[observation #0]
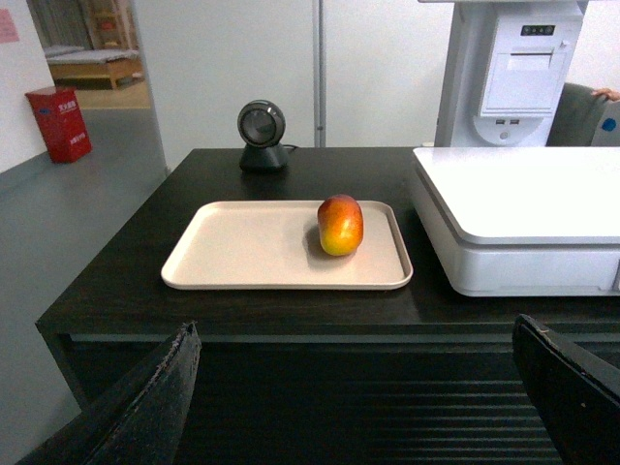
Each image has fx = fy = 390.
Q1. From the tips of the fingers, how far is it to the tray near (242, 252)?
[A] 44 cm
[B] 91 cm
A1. [A] 44 cm

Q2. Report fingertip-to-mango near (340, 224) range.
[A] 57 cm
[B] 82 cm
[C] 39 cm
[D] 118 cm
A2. [C] 39 cm

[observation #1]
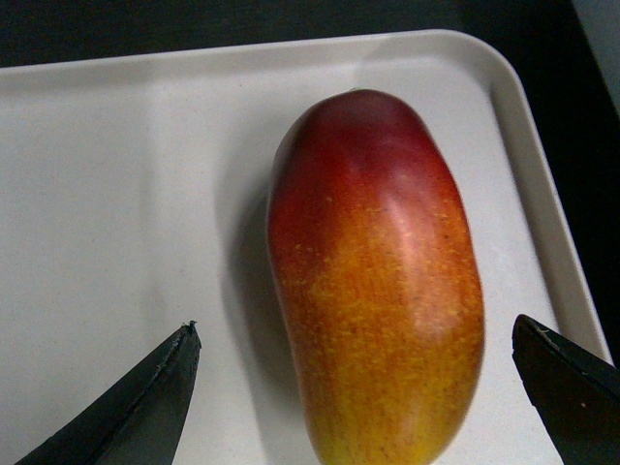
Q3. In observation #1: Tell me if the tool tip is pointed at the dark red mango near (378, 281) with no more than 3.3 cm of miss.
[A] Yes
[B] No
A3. [A] Yes

